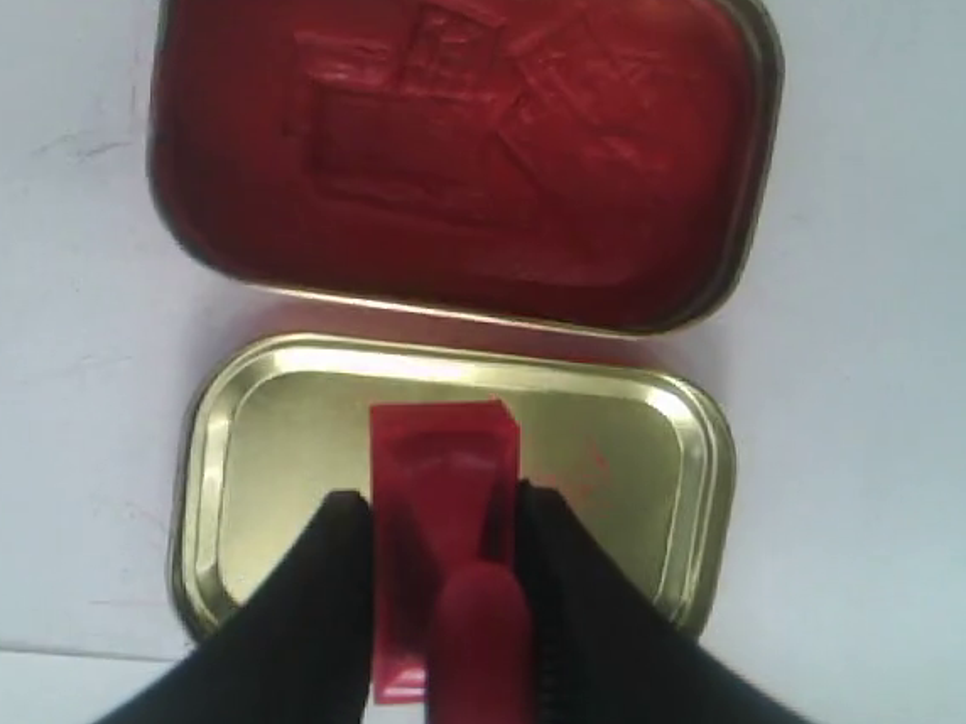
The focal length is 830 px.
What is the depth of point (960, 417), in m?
0.227
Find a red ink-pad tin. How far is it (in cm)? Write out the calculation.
Position in the image: (529, 142)
Edge pixels: (154, 95), (765, 162)
Span in the image = sqrt((765 - 154)^2 + (162 - 95)^2) = 615 px
Actual span: about 14.0 cm
Depth = focal length * actual span / span in the image = 830 * 14.0 / 615 = 18.9 cm
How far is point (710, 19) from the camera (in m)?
0.198
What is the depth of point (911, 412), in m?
0.225
